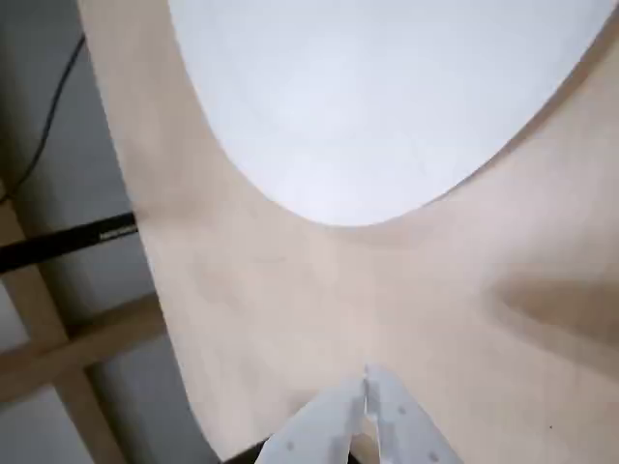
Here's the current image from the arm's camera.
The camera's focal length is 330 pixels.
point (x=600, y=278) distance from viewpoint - 9.1 cm
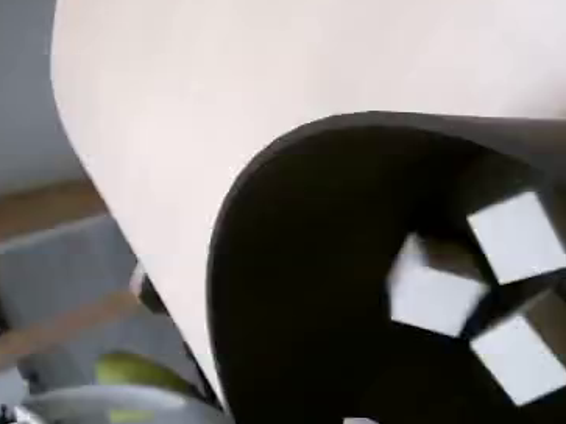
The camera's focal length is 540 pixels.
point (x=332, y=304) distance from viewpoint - 20.1 cm
